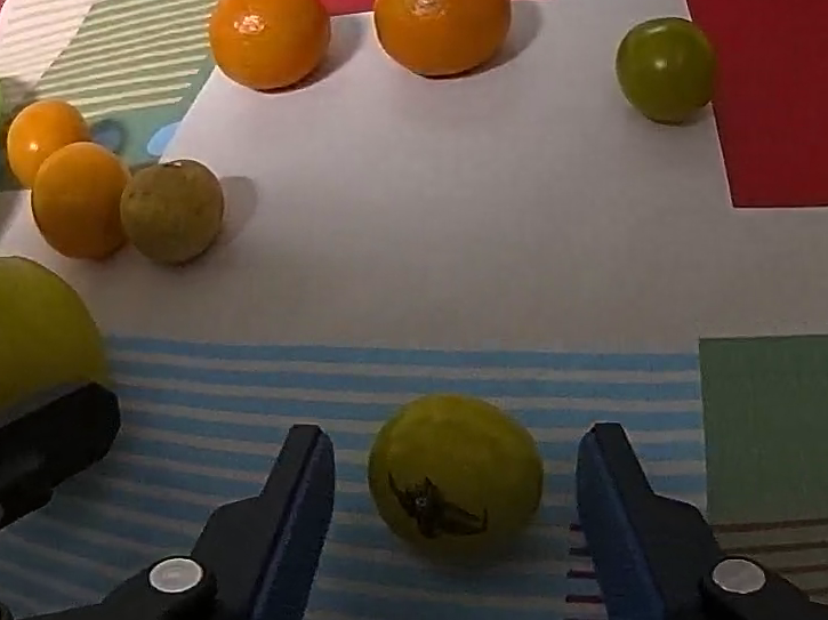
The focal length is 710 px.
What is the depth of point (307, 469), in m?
0.100
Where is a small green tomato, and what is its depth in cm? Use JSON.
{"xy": [457, 481], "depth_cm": 10.6}
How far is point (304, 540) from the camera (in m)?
0.093
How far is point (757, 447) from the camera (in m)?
0.123
